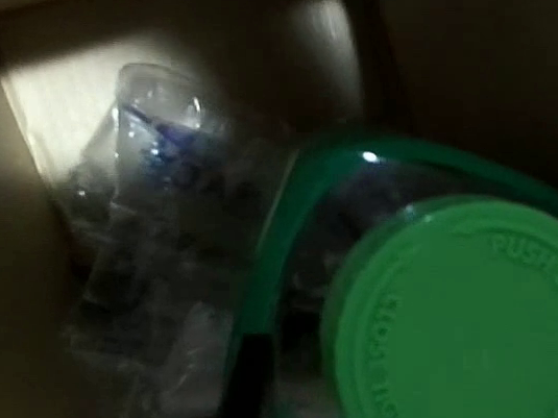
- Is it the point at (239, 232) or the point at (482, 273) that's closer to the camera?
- the point at (482, 273)
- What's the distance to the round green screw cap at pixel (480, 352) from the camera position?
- 0.138 metres
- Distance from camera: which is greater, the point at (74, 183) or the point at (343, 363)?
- the point at (74, 183)
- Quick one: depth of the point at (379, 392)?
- 0.138 metres
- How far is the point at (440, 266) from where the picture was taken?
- 0.136 metres
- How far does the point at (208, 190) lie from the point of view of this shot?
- 0.320 metres
